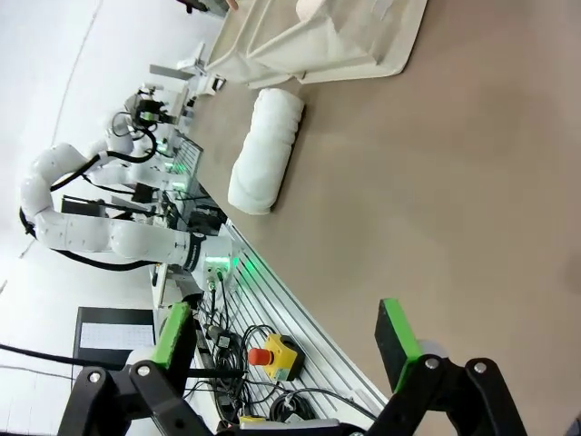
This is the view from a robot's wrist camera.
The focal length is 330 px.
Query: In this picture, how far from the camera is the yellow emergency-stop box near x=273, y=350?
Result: Maybe 0.640 m.
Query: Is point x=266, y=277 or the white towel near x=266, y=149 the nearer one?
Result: I'd say the white towel near x=266, y=149.
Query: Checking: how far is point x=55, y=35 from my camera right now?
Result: It's roughly 3.337 m from the lens.
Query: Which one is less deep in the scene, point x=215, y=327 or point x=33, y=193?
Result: Point x=33, y=193, I think.
